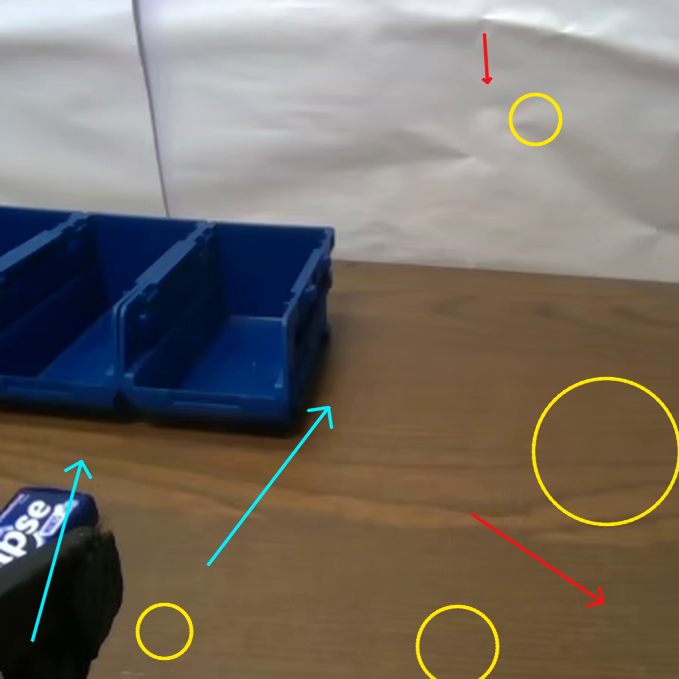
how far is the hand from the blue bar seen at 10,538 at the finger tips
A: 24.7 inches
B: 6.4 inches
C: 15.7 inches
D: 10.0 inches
D
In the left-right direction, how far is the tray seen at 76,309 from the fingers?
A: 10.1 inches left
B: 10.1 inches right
A
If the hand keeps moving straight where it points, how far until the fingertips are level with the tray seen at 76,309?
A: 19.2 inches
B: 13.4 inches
B
